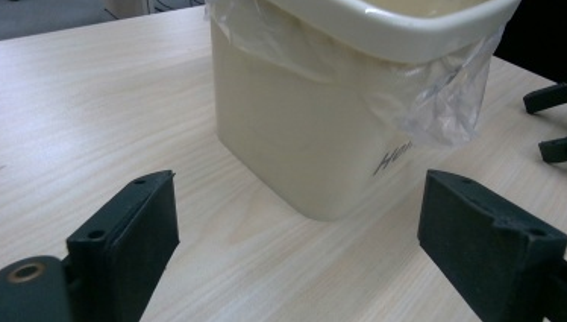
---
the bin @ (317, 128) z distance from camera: 7.5 in
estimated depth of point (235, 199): 9.6 in
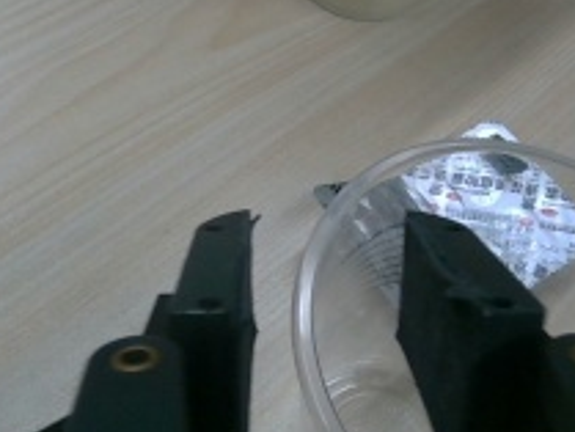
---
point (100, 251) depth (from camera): 7.6 in
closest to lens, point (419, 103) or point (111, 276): point (111, 276)
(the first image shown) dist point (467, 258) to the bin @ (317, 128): 4.8 in
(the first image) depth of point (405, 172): 11.5 in
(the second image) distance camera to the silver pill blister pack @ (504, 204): 8.0 in
